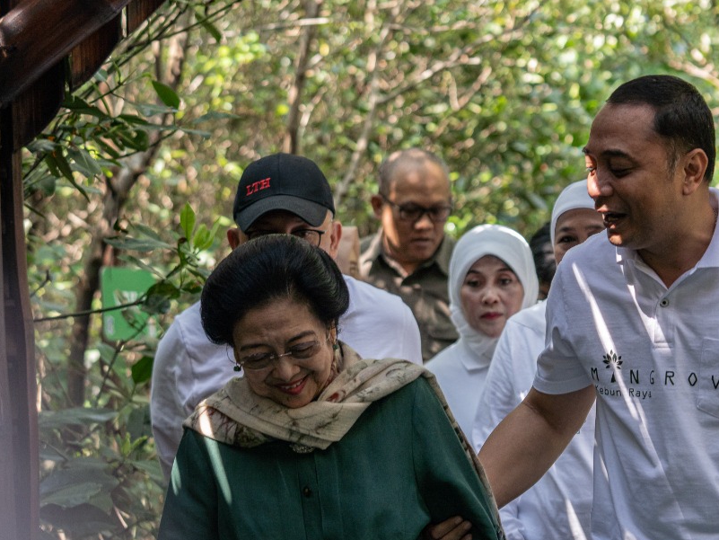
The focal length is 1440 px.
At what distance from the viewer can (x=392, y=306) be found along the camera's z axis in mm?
4525

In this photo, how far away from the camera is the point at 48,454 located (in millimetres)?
6249

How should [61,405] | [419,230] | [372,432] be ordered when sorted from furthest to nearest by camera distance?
[61,405], [419,230], [372,432]

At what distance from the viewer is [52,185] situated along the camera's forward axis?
223 inches

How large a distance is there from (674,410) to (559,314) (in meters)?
0.43

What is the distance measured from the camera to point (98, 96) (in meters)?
5.35

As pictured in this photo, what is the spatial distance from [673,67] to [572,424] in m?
7.74

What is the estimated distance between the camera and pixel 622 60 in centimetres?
1096

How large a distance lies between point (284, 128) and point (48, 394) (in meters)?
3.05

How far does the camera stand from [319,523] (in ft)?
10.7

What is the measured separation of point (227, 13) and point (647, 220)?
6.57m

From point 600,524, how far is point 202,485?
40.5 inches

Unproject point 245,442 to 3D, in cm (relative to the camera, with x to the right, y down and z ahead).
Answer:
(-26, 39, 332)

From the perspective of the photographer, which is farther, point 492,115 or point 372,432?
point 492,115

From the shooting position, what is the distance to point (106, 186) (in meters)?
7.54

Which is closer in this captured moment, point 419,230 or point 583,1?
point 419,230

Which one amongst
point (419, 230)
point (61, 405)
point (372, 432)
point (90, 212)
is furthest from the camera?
point (90, 212)

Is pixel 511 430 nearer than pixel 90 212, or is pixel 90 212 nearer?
pixel 511 430

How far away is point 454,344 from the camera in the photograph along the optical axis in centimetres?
563

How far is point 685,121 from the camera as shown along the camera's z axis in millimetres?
3609

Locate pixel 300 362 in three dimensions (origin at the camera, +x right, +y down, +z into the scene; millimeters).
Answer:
(-135, 213, 3341)

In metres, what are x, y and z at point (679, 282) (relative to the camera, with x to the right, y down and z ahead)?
(0.78, 0.03, 3.47)

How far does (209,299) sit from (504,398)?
1.47 m
